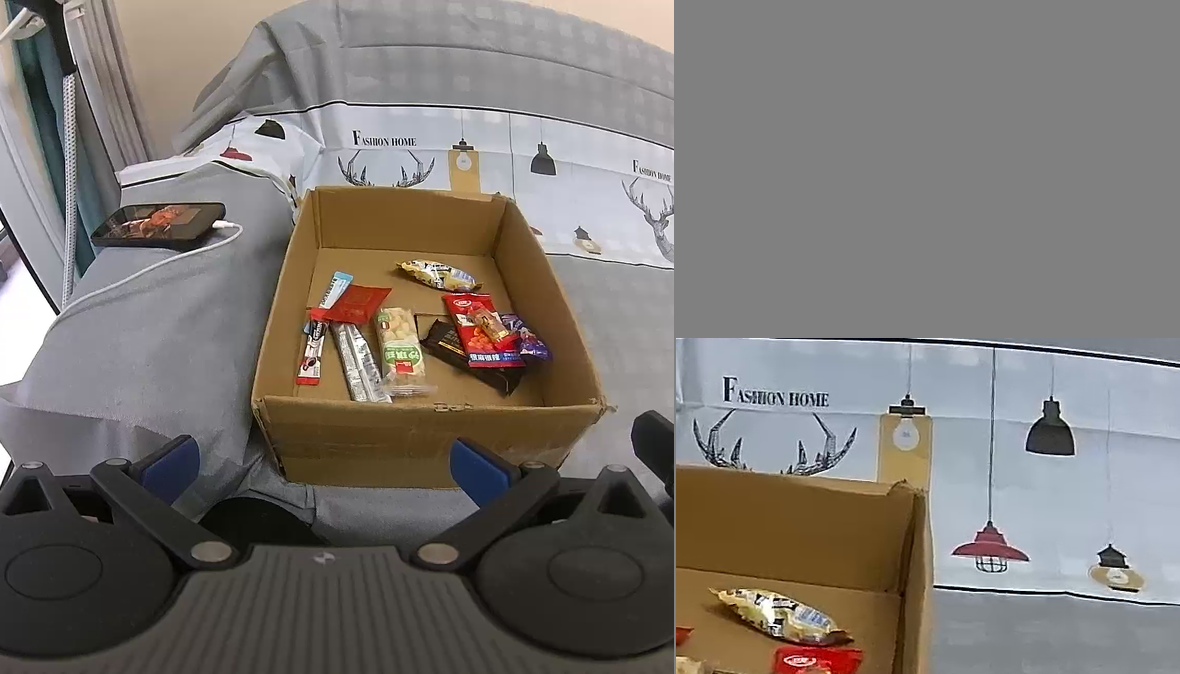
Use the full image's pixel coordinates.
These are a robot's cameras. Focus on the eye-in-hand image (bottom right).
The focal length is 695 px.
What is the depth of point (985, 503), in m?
0.764
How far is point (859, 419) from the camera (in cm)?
79.5
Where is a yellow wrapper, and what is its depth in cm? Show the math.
Pixel: (780, 614)
Edge pixels: (713, 593), (849, 642)
Apparent size = sqrt((849 - 713)^2 + (642 - 593)^2) = 145 px
Physical size: about 11.7 cm
Depth = focal length * physical size / apparent size = 695 * 11.7 / 145 = 56.1 cm
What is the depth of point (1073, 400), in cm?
75.6
